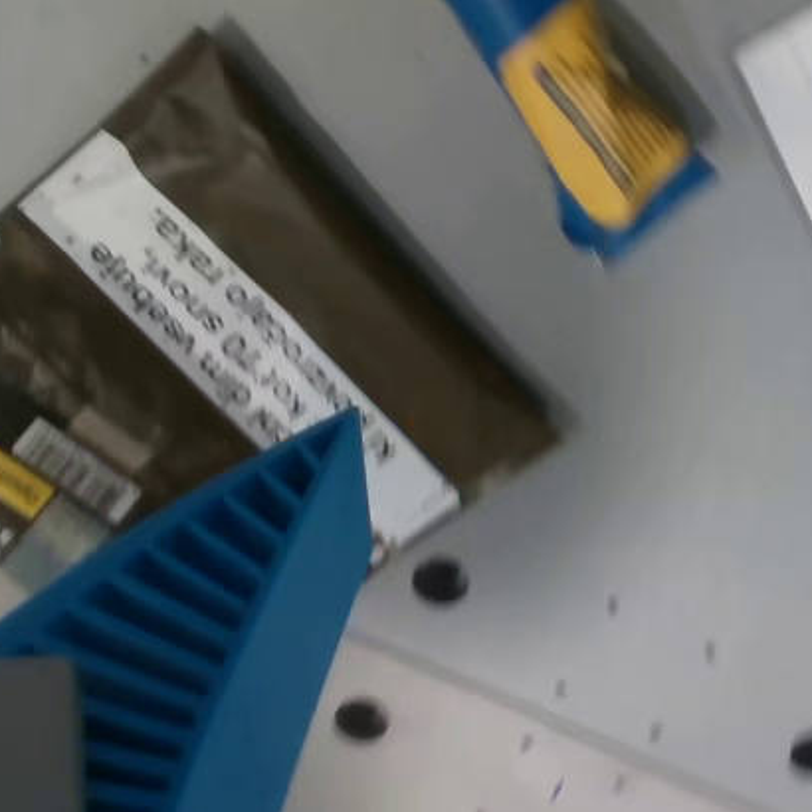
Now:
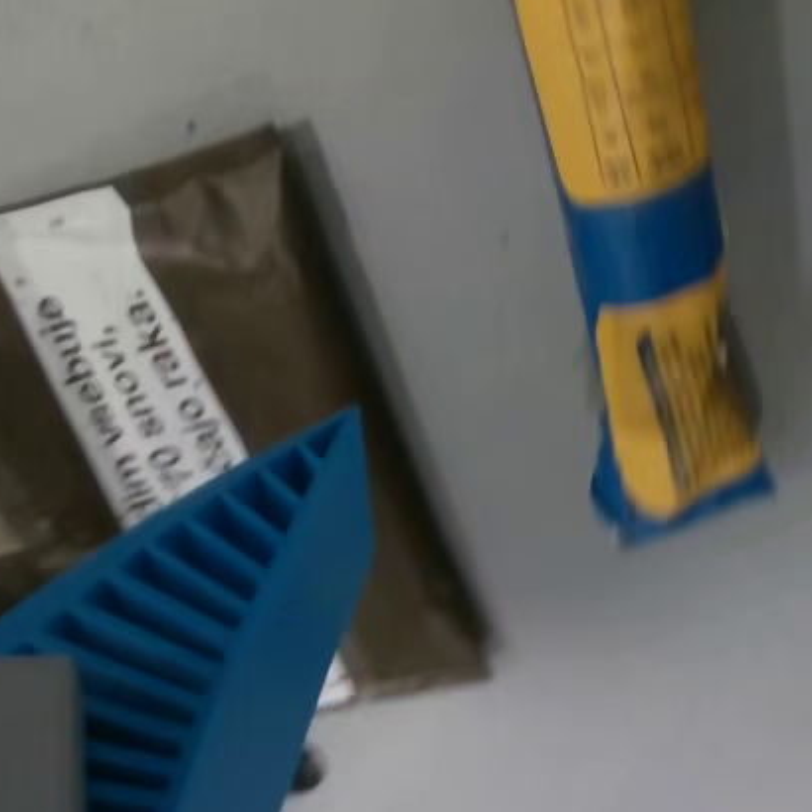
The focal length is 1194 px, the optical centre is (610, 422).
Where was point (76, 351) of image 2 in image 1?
[133, 282]
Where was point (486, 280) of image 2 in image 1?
[416, 93]
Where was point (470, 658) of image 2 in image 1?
[537, 426]
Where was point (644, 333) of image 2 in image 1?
[537, 65]
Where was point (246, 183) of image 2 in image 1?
[198, 84]
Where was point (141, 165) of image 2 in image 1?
[117, 103]
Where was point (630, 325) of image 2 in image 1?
[524, 63]
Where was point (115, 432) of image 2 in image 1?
[189, 338]
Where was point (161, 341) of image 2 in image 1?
[190, 245]
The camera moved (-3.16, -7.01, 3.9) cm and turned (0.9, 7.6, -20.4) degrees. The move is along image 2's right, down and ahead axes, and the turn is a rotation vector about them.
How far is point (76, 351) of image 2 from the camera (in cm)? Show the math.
Match in image 1: (133, 282)
Lens distortion: small
Corrected for the turn = (133, 282) rotated by (-0.9, -7.6, 20.4) degrees = (26, 97)
Shift in y = 97 - 351 = -254 px
Pixels from centre = 97 - 422 = -325 px
Depth = (focal length × move down - pixels from centre × move ahead) / shift = (1194 × (-7.01) - (-325) × 3.9) / (-254) = (-8369.94 - (-1267.5)) / (-254) = -7102.44 / (-254) = 28.0 cm
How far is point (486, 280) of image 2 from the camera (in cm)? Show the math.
Match in image 1: (416, 93)
Lens distortion: small
Corrected for the turn = (416, 93) rotated by (-0.9, -7.6, 20.4) degrees = (382, 29)
Shift in y = 29 - 280 = -251 px
Pixels from centre = 29 - 422 = -393 px
Depth = (focal length × move down - pixels from centre × move ahead) / shift = (1194 × (-7.01) - (-393) × 3.9) / (-251) = (-8369.94 - (-1532.7)) / (-251) = -6837.24 / (-251) = 27.2 cm
